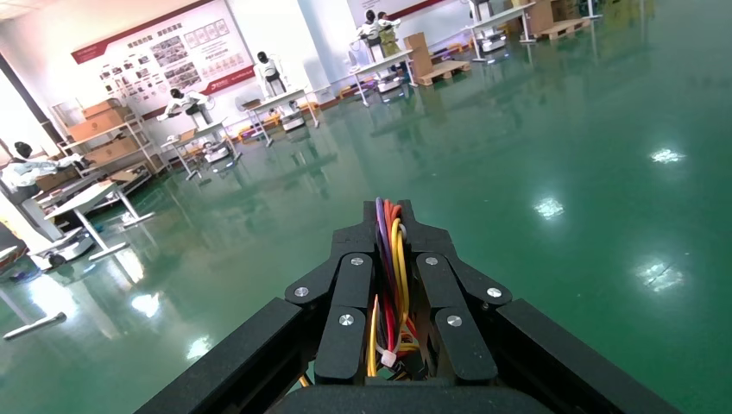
The camera sees the point at (437, 222) at a depth of 2.89 m.
